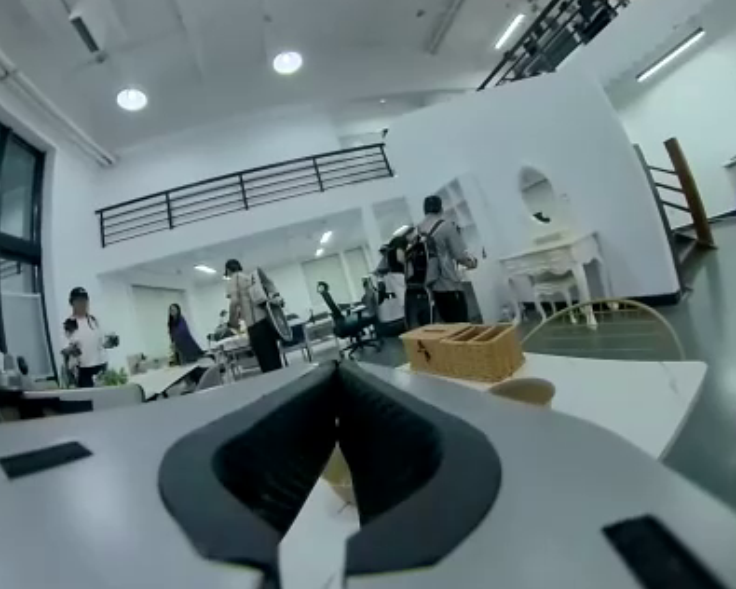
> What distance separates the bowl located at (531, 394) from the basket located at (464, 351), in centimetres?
21.3
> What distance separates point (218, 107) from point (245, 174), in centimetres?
164.3
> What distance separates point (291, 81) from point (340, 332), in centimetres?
519.5
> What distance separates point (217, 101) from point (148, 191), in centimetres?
231.7
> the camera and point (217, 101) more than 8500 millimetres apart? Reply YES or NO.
NO
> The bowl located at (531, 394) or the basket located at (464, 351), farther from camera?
basket
